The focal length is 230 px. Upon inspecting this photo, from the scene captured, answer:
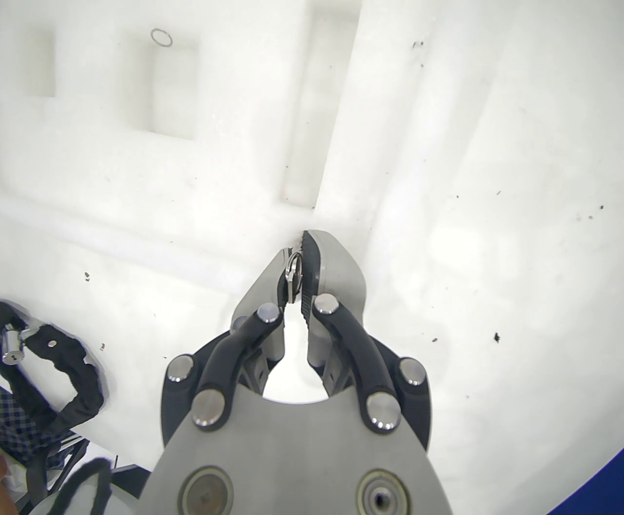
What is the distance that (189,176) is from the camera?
16.7cm

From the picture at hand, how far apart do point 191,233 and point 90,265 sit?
0.12 m

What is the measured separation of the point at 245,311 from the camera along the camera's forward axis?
0.09m

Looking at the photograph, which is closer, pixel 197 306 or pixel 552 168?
pixel 552 168

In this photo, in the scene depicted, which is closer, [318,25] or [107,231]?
[318,25]

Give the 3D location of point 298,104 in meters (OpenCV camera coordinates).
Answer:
(-0.005, -0.086, 0.141)

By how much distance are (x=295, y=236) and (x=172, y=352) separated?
17.3 centimetres

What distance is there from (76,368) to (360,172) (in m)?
0.34

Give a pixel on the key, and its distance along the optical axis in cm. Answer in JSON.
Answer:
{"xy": [293, 276], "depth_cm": 11.5}

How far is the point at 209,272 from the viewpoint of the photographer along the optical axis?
187mm

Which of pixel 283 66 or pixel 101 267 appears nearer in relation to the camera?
pixel 283 66

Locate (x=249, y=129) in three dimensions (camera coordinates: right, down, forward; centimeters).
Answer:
(-3.7, -7.5, 15.0)

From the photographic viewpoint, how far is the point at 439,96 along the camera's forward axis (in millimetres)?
127

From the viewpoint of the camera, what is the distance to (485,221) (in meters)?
0.14

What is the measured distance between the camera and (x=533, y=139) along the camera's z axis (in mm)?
125

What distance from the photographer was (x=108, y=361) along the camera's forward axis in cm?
24.1

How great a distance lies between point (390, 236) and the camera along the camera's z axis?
15.5 cm

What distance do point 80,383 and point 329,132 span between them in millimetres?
348
